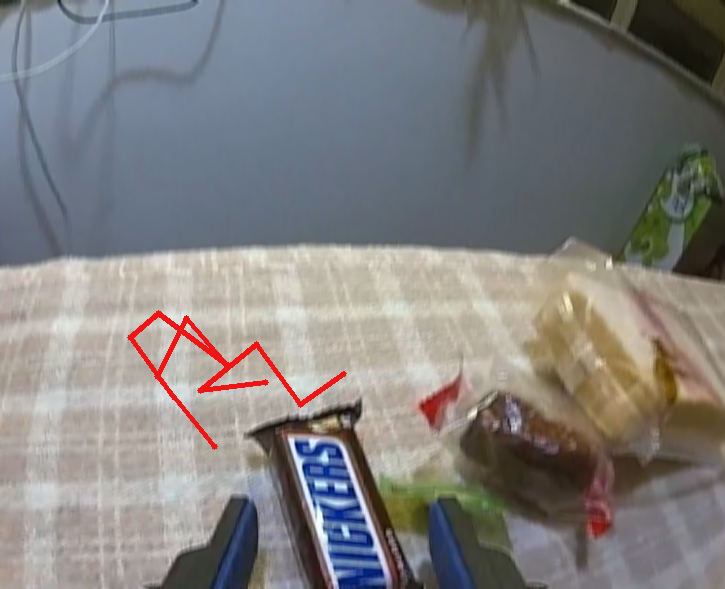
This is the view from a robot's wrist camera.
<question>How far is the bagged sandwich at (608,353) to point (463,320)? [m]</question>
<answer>0.079 m</answer>
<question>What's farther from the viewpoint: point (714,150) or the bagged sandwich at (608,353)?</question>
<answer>Point (714,150)</answer>
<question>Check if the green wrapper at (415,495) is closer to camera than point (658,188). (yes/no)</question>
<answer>Yes</answer>
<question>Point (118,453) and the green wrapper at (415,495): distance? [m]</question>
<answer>0.100 m</answer>
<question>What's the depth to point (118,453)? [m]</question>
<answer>0.134 m</answer>
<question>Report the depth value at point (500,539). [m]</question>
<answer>0.139 m</answer>
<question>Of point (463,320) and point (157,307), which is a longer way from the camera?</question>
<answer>Point (463,320)</answer>
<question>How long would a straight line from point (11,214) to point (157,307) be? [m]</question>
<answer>0.545 m</answer>
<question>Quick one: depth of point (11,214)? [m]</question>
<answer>0.532 m</answer>
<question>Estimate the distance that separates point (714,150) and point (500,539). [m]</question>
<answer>1.010 m</answer>
